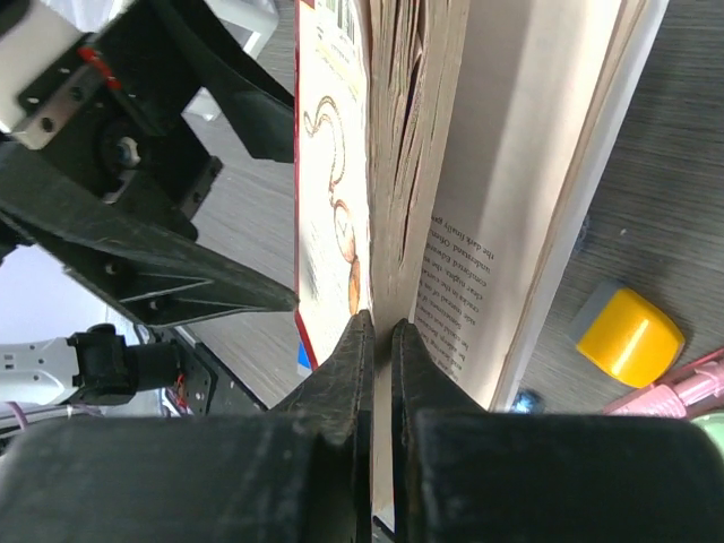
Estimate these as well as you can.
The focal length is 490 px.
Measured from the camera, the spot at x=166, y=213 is 25cm away.
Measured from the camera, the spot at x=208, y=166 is 29cm away.
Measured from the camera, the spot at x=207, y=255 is 21cm away.
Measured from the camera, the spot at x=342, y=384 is 9cm away.
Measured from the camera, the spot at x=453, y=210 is 15cm away.
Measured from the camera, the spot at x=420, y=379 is 9cm away.
